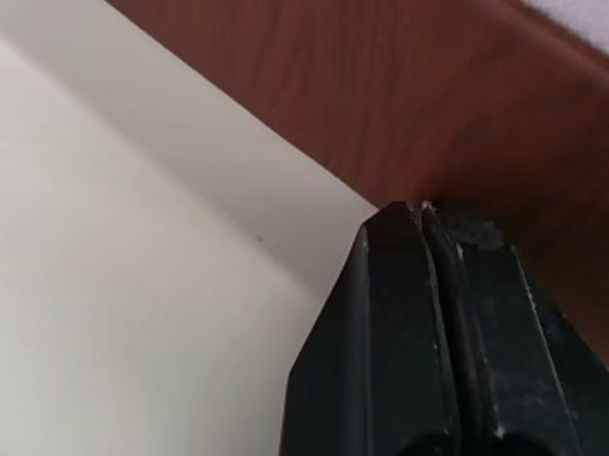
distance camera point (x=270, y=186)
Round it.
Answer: About 4 inches.
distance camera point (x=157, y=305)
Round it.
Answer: About 4 inches.
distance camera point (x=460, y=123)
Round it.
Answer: About 3 inches.
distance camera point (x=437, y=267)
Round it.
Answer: About 3 inches.
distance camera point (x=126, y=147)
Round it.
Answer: About 4 inches.
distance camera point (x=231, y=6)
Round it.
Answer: About 4 inches.
